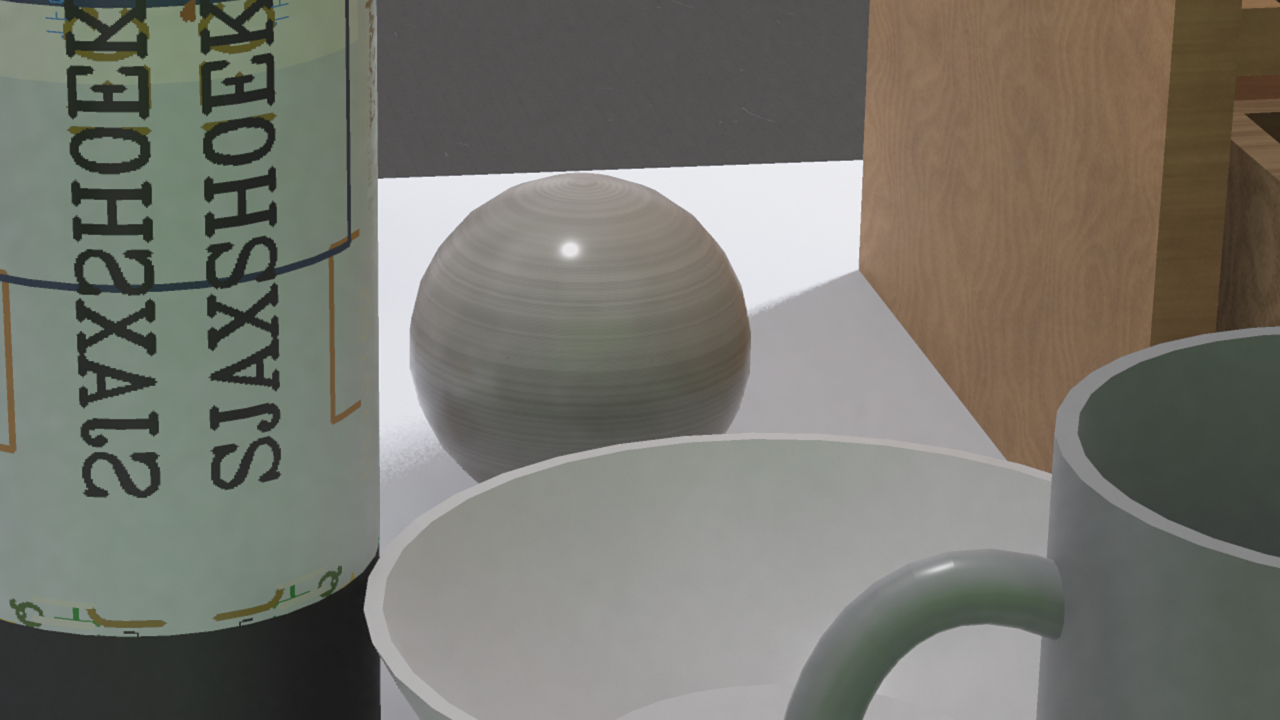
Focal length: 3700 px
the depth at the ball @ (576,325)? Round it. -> 27 in
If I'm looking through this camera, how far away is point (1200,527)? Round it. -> 21 in
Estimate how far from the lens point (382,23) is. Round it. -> 140 in
